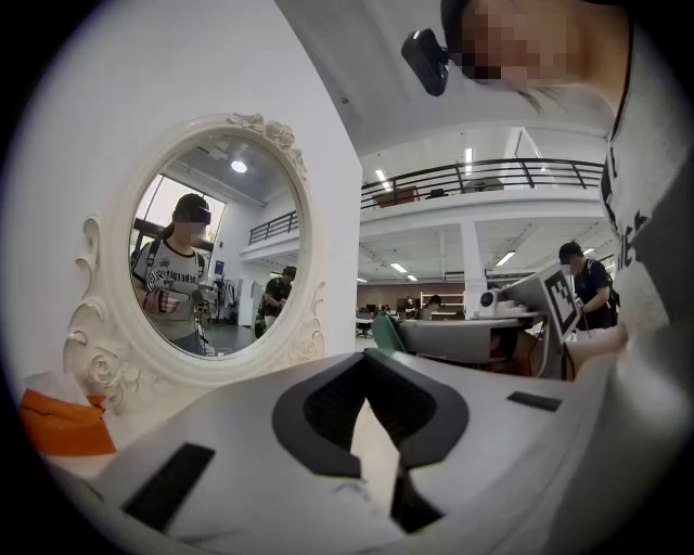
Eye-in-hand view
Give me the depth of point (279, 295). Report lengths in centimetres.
45.7 cm
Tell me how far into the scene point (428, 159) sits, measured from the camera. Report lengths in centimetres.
277.5 cm
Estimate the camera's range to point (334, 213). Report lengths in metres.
0.663 m
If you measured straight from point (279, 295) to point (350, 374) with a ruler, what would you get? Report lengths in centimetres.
43.0 cm
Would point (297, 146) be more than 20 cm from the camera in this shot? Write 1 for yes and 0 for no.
1
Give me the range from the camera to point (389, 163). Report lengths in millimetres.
2999 mm
